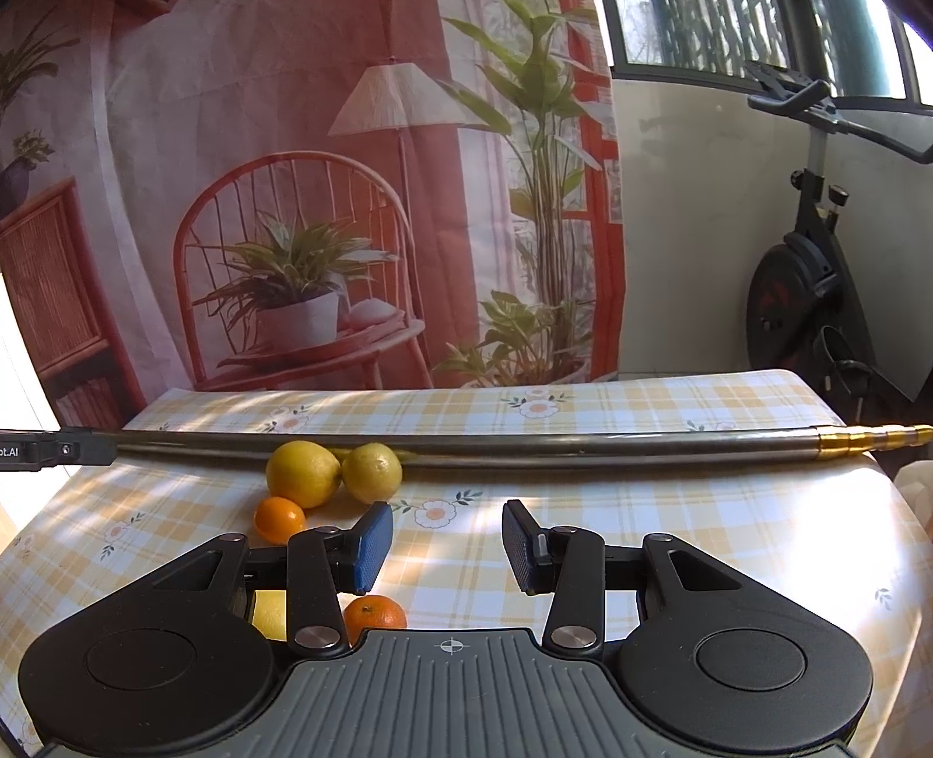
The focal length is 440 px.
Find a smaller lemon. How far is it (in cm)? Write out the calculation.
Location: (372, 471)
Edges: (343, 479), (402, 467)
Size in the image = sqrt((402 - 343)**2 + (479 - 467)**2) = 60 px
Real size ~ 4.6 cm
Depth = focal length * real size / size in the image = 440 * 4.6 / 60 = 33.7 cm
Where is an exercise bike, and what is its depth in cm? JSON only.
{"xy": [811, 280], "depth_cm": 72.3}
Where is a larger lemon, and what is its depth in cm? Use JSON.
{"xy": [304, 474], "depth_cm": 31.6}
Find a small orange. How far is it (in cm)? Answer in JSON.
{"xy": [280, 518], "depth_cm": 29.6}
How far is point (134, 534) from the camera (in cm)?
32.5
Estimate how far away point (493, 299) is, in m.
0.83
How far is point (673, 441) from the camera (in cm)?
30.7
